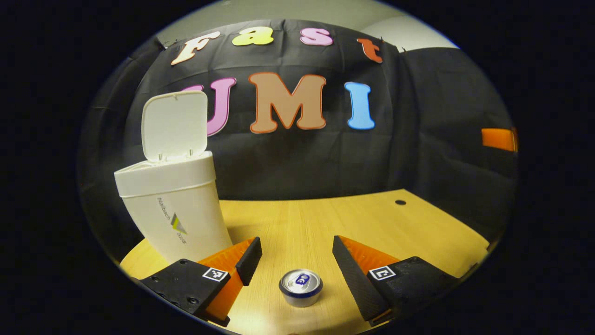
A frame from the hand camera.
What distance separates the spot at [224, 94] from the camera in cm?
49.9 cm
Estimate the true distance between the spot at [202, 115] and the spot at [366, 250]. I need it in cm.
43.4 cm
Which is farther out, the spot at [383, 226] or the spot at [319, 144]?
the spot at [319, 144]
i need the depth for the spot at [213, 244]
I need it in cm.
21.1 cm
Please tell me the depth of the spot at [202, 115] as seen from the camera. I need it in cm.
29.9 cm
